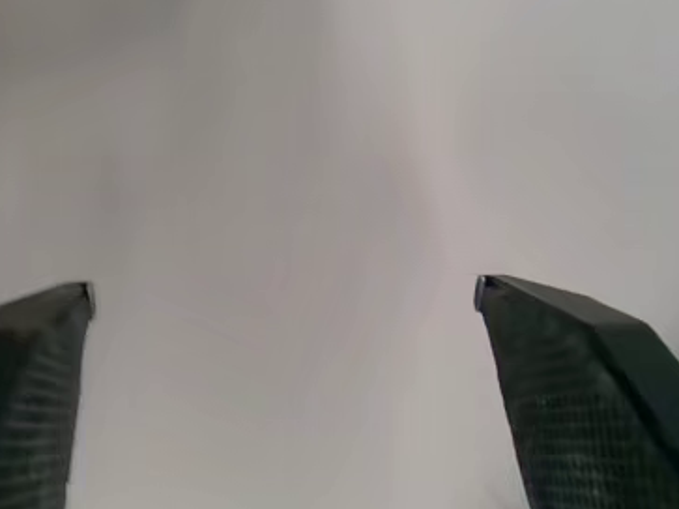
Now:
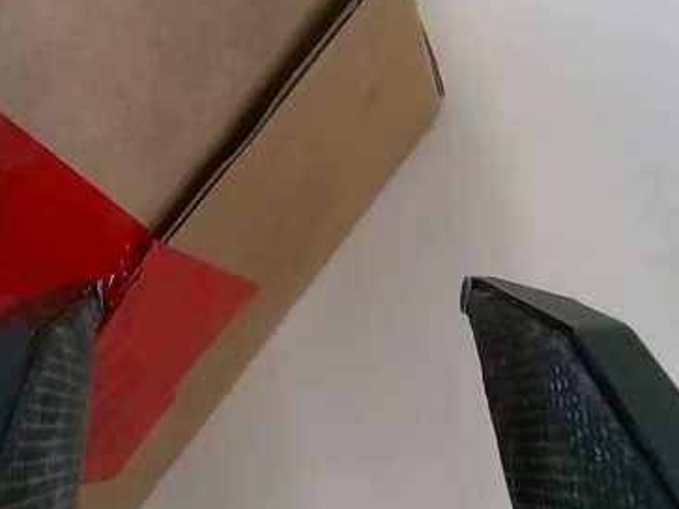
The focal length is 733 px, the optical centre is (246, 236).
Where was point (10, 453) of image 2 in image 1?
on the gripper
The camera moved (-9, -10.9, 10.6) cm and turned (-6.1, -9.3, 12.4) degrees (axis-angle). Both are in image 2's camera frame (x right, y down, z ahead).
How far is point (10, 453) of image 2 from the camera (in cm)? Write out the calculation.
Match in image 1: it moves with the camera, so can't triangulate
Depth ≈ 6.3 cm
